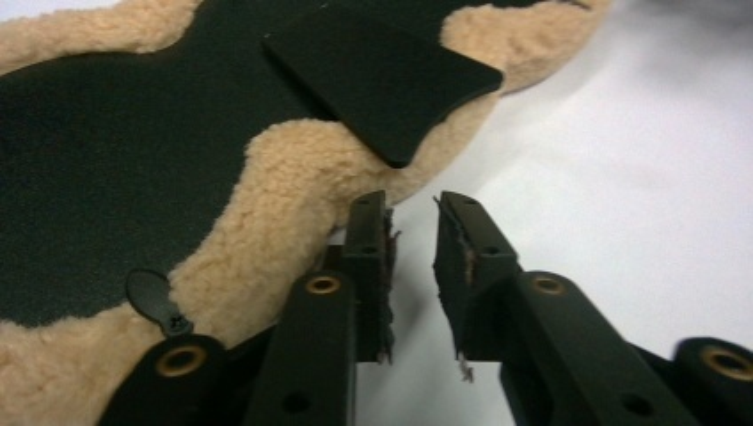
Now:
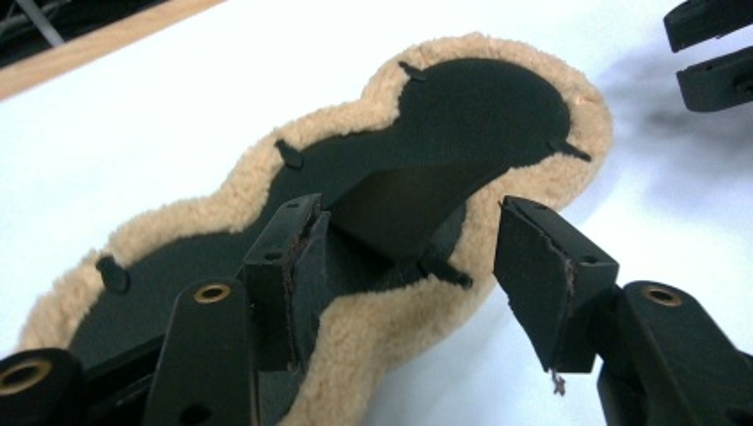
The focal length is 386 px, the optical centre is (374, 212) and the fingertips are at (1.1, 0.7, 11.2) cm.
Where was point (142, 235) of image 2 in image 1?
[8, 43]
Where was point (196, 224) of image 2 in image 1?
[89, 37]
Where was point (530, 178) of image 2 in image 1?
[520, 18]
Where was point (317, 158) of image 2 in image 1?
out of view
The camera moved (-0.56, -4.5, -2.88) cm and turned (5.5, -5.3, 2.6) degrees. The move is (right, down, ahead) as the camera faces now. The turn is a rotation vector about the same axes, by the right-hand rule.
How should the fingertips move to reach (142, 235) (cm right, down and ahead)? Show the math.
Match in image 1: (8, 43)
Lens distortion: small
Without the rotation = (8, 43) rotated by (-5.5, 5.3, -2.6) degrees = (75, 110)
Parallax in y = 110 - 235 = -125 px
Pixels from centre = 110 - 212 = -102 px
Depth = (focal length * move down - pixels from centre * move ahead) / parallax = (386 * (-4.5) - (-102) * (-2.88)) / (-125) = (-1737 - 293.76) / (-125) = -2030.76 / (-125) = 16.2 cm
Right of the camera = (x - centre x) * depth / focal length = (142 - 374) * 16.2 / 386 = -9.7 cm
Down from the camera = (y - centre y) * depth / focal length = (235 - 212) * 16.2 / 386 = 1.0 cm
From the fingertips = (right, down, depth) - fingertips = (-9.7, 1.0, 16.2) - (1.1, 0.7, 11.2) = (-10.8, 0.3, 5.0) cm
Would the fingertips close on that exact spot? no
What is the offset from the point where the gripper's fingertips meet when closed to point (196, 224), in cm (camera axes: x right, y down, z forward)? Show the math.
Match in image 1: (89, 37)
Lens distortion: small
Without the rotation = (89, 37) rotated by (-5.5, 5.3, -2.6) degrees = (143, 100)
Parallax in y = 100 - 224 = -124 px
Pixels from centre = 100 - 212 = -112 px
Depth = (focal length * move down - pixels from centre * move ahead) / parallax = (386 * (-4.5) - (-112) * (-2.88)) / (-124) = (-1737 - 322.56) / (-124) = -2059.56 / (-124) = 16.6 cm
Right of the camera = (x - centre x) * depth / focal length = (196 - 374) * 16.6 / 386 = -7.7 cm
Down from the camera = (y - centre y) * depth / focal length = (224 - 212) * 16.6 / 386 = 0.5 cm
From the fingertips = (right, down, depth) - fingertips = (-7.7, 0.5, 16.6) - (1.1, 0.7, 11.2) = (-8.8, -0.2, 5.4) cm
Would the fingertips close on that exact spot? no
